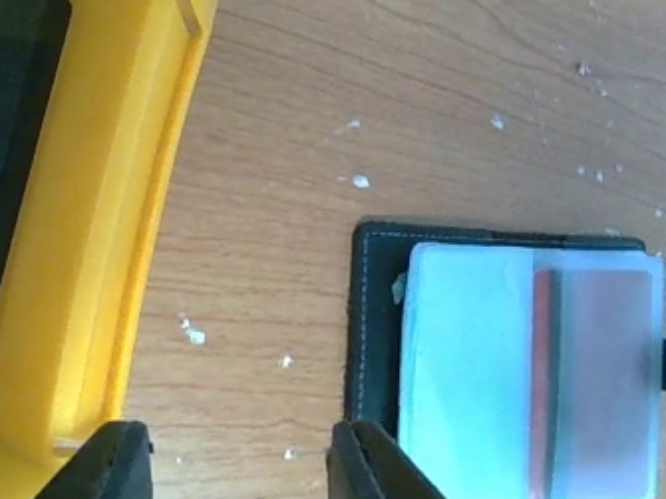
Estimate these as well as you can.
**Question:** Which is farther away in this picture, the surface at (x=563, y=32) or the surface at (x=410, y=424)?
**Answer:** The surface at (x=563, y=32)

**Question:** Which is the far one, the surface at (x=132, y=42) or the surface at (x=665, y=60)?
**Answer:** The surface at (x=665, y=60)

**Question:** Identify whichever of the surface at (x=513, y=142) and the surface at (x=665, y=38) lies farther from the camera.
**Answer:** The surface at (x=665, y=38)

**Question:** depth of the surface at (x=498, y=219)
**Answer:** 29.0 centimeters

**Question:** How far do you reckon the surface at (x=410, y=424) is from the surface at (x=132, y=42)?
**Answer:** 15.2 centimeters

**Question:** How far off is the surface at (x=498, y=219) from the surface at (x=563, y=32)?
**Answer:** 8.2 centimeters

